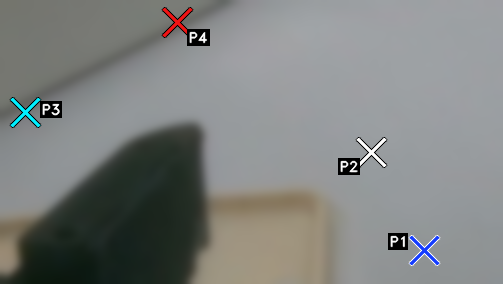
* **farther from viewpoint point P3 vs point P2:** Point P3
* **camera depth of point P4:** 0.423 m
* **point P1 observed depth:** 0.240 m
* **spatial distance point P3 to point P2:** 0.220 m
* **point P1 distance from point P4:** 0.257 m
